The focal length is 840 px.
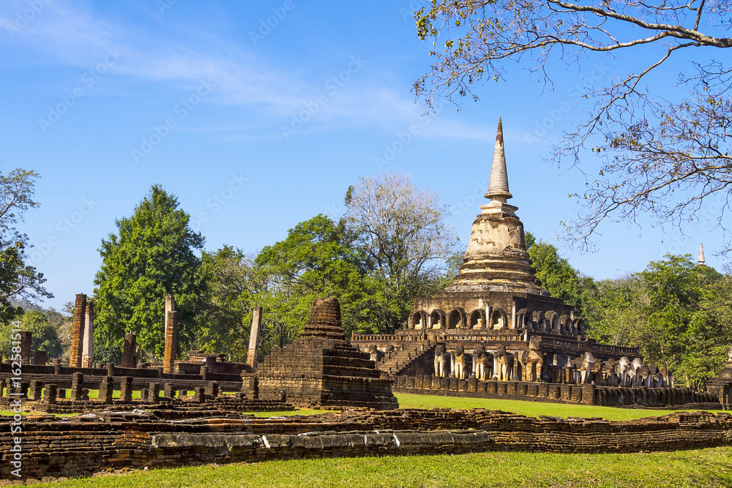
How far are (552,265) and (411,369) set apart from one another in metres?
30.8

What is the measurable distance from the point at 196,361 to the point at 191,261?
10610mm

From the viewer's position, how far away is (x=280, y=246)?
45625mm

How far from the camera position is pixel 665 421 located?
17.5 metres

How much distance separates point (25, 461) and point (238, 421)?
305 cm

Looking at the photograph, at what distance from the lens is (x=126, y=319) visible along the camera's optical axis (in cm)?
4259

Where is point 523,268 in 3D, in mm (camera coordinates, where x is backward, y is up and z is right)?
(-44000, -1306, 8237)

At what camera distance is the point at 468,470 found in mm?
11938

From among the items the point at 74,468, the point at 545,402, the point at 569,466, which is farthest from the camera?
the point at 545,402

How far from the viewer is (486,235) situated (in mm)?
45125

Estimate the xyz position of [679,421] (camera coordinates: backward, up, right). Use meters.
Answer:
(-17.75, -3.76, 6.64)

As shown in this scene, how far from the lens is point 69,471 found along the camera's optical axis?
9.41 metres

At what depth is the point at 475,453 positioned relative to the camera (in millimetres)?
13609

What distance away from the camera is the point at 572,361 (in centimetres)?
3459

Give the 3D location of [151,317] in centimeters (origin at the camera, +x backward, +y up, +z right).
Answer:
(-4206, -371, -1074)

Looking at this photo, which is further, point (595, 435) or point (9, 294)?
point (9, 294)

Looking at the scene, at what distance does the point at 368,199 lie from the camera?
49906 millimetres

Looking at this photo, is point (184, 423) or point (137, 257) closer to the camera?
point (184, 423)

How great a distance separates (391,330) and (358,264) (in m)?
4.35

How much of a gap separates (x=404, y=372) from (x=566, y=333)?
11.6 metres

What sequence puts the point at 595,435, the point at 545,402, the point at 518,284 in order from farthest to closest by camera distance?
1. the point at 518,284
2. the point at 545,402
3. the point at 595,435

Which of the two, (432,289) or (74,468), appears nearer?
(74,468)

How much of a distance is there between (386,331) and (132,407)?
36.3 m
